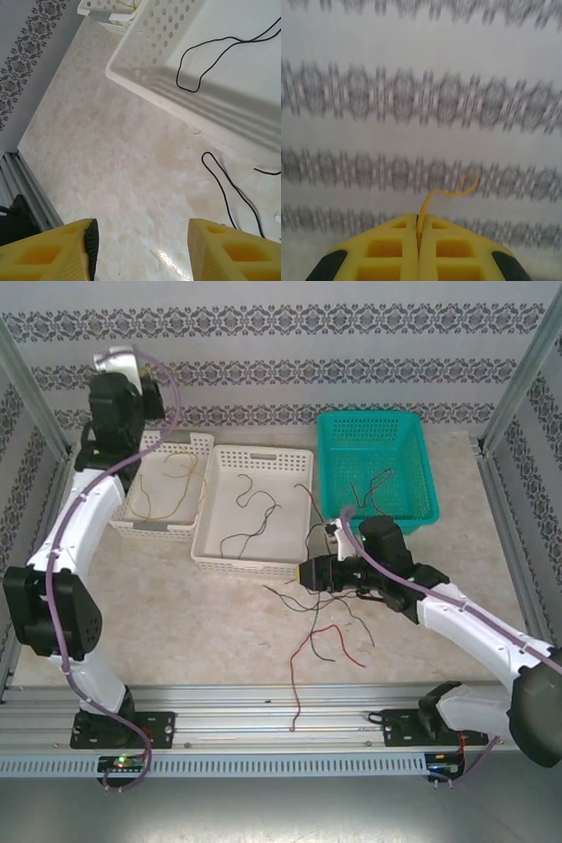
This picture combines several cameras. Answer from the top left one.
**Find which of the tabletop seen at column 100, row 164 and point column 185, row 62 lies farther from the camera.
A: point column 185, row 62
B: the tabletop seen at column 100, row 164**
B

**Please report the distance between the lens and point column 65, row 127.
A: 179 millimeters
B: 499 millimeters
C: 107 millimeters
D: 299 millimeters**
B

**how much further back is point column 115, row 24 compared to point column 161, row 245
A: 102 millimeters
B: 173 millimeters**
A

